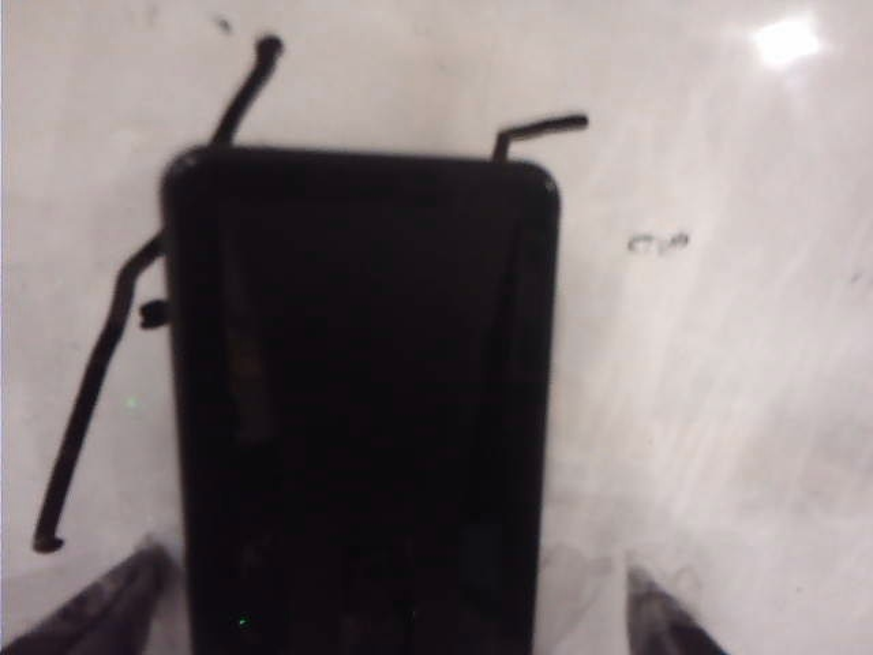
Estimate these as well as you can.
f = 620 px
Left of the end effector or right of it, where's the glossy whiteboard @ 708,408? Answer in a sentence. Relative to my fingers, the glossy whiteboard @ 708,408 is on my right.
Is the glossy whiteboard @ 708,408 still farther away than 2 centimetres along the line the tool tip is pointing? yes
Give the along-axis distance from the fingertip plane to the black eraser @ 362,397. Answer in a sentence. The forward offset of the black eraser @ 362,397 from the gripper's fingertips along the tool axis is 0.6 inches.
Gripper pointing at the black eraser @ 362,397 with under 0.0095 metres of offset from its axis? no
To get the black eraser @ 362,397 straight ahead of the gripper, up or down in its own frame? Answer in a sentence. For pointing at the black eraser @ 362,397, the required vertical shift in the gripper's own frame is up.
